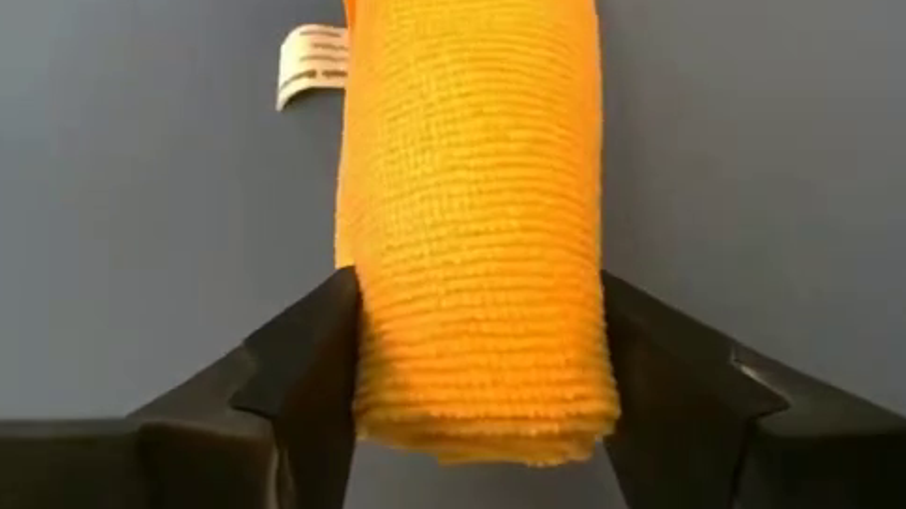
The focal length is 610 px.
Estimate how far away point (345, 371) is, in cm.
8.6
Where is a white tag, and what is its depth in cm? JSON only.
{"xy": [315, 53], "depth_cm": 16.9}
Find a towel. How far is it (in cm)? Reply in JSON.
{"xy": [468, 180], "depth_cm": 9.7}
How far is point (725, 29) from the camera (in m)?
0.128
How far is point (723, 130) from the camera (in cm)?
12.0
